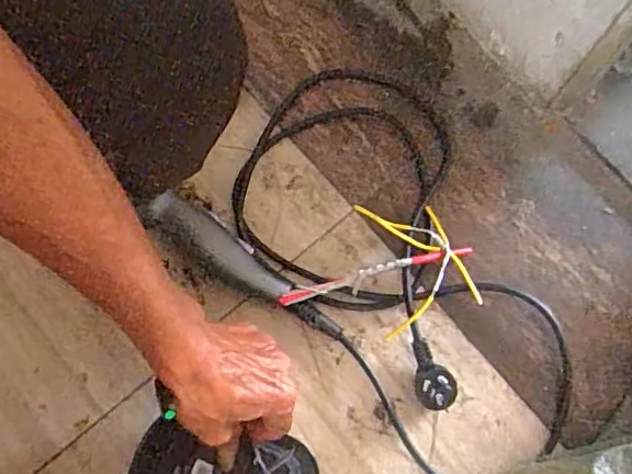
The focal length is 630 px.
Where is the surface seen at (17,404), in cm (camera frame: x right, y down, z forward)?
(-24.7, 13.8, 52.2)

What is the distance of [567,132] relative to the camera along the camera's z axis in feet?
1.866

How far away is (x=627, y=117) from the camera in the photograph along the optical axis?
57.1 cm

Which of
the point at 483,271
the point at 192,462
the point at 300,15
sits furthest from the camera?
the point at 300,15

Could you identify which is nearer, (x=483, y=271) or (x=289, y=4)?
(x=483, y=271)

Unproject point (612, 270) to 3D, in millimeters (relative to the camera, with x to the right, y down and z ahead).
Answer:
(257, 29, 547)

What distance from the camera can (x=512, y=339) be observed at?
53.5 centimetres

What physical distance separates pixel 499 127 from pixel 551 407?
24.8 centimetres

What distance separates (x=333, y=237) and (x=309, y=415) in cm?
15.1

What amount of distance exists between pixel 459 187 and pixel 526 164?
6.4cm

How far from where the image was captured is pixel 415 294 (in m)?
0.538

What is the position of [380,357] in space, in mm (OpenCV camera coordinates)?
(54, 100, 527)

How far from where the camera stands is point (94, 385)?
0.523 meters

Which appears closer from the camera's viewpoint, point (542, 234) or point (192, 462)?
point (192, 462)

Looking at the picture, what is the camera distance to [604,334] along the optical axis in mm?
532

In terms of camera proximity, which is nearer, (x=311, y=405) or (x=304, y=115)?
(x=311, y=405)

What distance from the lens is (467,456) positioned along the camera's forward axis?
0.513 meters

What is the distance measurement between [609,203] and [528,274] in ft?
0.325

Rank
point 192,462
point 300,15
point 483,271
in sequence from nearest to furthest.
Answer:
point 192,462, point 483,271, point 300,15

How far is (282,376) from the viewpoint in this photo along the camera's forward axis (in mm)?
434

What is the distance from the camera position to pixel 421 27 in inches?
24.27

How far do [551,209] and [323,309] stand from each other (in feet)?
0.728

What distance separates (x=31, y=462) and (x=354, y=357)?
0.274m
